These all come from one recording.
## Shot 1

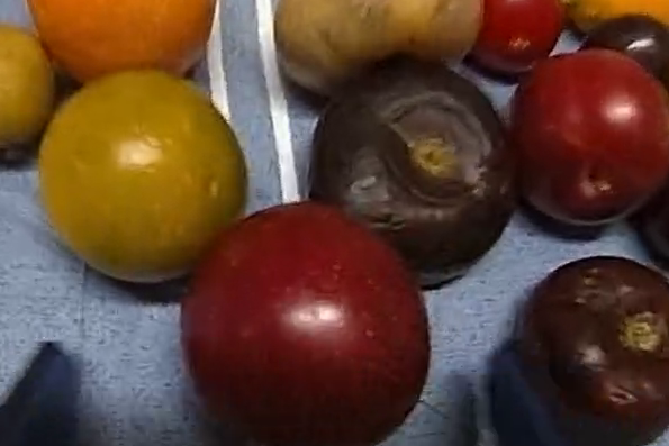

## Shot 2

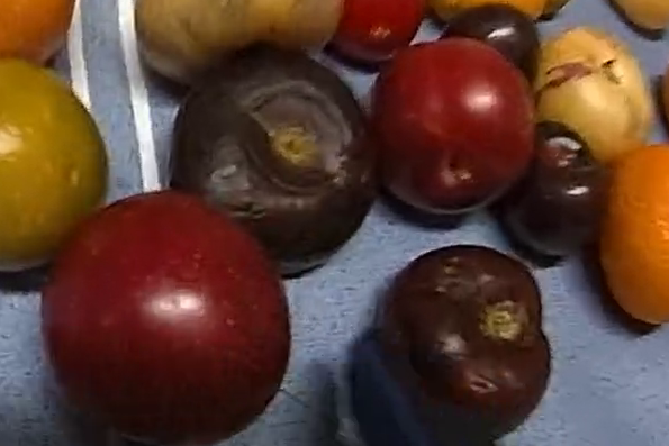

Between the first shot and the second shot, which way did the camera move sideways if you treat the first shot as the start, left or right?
right

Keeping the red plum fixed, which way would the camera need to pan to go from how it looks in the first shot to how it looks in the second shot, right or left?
right

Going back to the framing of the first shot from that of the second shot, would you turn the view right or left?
left

